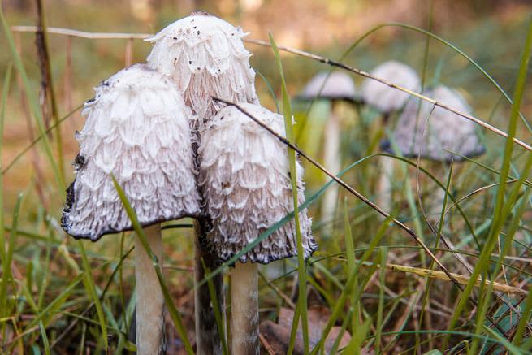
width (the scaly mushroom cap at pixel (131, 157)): 52 mm
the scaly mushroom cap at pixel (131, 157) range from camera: 321 mm
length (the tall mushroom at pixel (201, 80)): 160 mm
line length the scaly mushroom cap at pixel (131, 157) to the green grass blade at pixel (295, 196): 72 mm
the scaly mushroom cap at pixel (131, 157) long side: 77 mm
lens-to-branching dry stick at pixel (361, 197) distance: 342 mm
